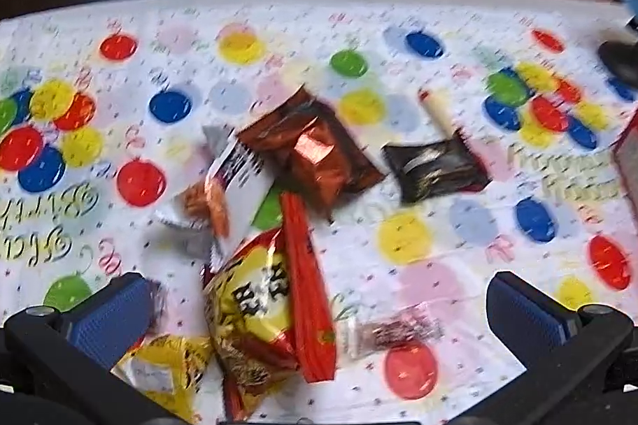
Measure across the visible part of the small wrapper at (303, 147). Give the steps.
Physical span ≈ 7.9 cm
Opposite edges: (274, 110), (340, 194)
Span in the image = √((340 - 274)² + (194 - 110)²) = 107 px
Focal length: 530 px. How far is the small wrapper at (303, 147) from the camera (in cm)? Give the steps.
Depth = focal length × physical span / span in the image = 530 × 7.9 / 107 = 39.1 cm
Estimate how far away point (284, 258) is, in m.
0.276
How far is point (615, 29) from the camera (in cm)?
65.8
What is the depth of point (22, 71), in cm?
46.2
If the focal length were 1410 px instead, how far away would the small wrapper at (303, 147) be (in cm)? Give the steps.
Depth = focal length × physical span / span in the image = 1410 × 7.9 / 107 = 104.1 cm
